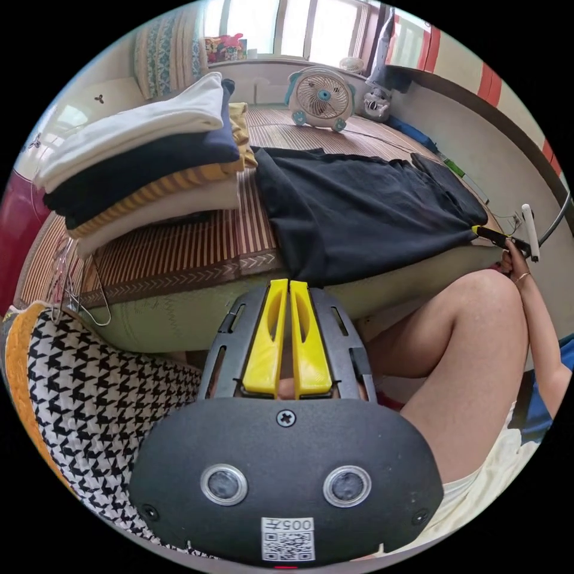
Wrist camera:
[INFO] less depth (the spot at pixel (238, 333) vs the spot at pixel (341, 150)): the spot at pixel (238, 333)
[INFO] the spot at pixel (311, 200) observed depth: 27.4 cm
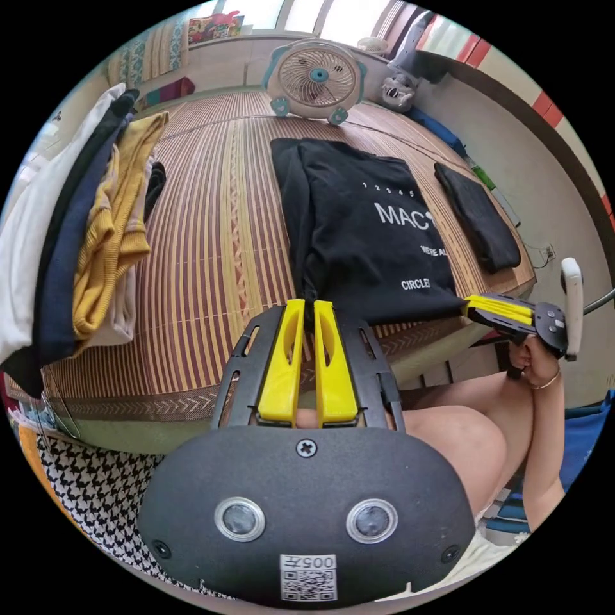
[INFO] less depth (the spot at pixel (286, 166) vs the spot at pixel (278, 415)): the spot at pixel (278, 415)
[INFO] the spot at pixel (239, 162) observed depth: 25.3 cm
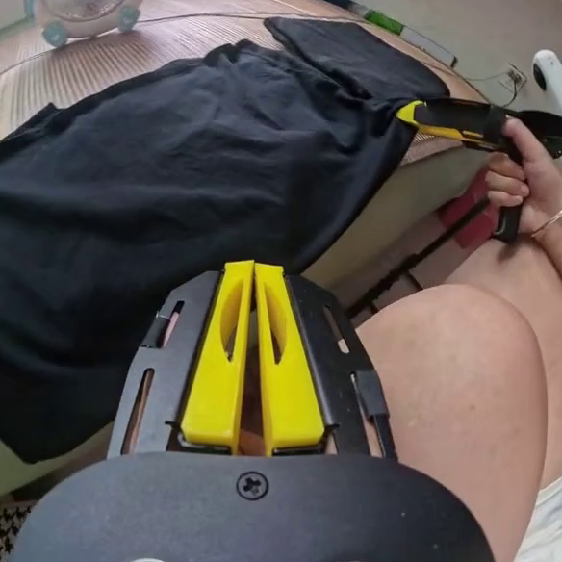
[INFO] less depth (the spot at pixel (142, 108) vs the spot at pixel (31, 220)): the spot at pixel (31, 220)
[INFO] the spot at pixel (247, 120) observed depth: 30.4 cm
